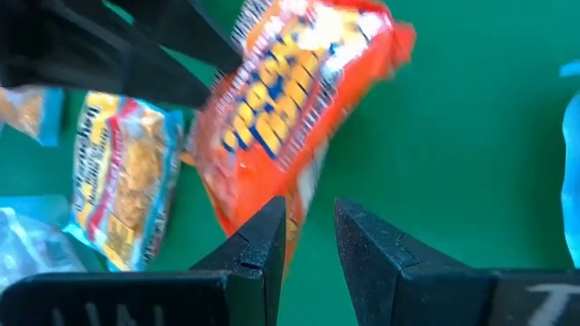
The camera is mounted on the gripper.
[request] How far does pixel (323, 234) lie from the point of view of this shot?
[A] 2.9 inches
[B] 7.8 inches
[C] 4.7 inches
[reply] [B]
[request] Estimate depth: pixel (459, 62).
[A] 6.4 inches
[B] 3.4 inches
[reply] [A]
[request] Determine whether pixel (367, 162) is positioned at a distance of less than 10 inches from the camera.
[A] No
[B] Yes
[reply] [B]
